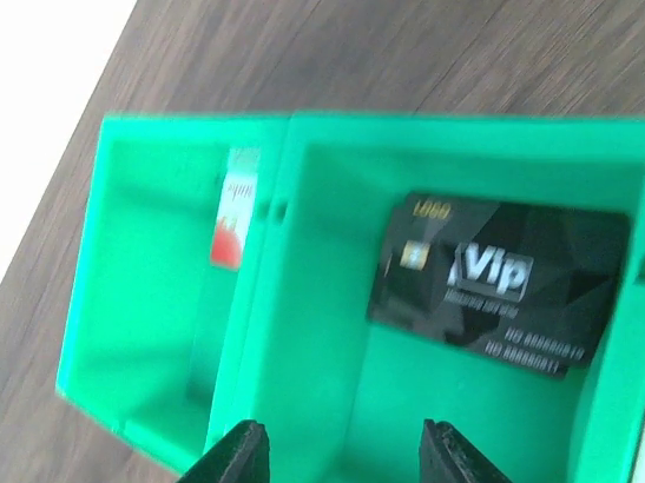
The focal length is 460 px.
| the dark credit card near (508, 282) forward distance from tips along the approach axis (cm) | 9 |
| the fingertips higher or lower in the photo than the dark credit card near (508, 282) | lower |
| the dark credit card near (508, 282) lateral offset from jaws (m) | right by 0.06 |
